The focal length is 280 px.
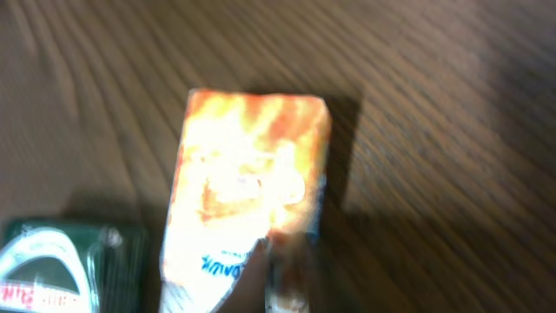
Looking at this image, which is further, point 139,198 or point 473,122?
point 139,198

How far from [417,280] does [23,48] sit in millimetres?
262

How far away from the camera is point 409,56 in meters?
0.12

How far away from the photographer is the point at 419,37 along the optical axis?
0.394 ft

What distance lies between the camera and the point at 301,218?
9.1 cm

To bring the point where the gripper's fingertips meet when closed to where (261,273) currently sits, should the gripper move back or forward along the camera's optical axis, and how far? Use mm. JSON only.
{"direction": "back", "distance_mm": 25}

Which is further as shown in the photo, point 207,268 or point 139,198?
point 139,198

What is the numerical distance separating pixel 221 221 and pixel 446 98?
0.10 m

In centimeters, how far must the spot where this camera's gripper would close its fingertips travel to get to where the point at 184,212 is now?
3.6

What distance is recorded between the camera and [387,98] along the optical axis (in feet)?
0.39

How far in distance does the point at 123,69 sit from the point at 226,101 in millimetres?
94

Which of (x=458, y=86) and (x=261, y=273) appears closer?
(x=261, y=273)

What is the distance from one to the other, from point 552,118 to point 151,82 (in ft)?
0.58

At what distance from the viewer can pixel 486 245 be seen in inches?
3.95

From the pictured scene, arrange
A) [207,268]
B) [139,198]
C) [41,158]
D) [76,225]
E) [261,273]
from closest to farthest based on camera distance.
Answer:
[261,273], [207,268], [76,225], [139,198], [41,158]

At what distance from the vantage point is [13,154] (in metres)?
0.17

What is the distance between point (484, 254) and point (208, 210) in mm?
100

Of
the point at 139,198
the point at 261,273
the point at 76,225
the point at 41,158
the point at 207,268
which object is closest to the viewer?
the point at 261,273

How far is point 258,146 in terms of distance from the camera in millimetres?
96

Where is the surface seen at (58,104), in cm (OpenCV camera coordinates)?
(-13.0, -3.0, 16.8)

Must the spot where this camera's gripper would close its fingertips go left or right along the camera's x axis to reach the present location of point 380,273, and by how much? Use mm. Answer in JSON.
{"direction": "right", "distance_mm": 41}

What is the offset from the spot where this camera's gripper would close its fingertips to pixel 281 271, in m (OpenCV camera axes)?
(0.002, 0.002, -0.006)

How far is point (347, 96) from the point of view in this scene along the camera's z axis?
123 mm

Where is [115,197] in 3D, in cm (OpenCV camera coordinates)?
(-8.3, 2.2, 14.5)

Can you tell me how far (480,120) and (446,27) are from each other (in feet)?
0.14

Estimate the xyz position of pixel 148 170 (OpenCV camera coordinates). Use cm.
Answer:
(-6.4, 0.8, 14.3)

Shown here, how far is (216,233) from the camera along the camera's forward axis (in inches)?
3.76
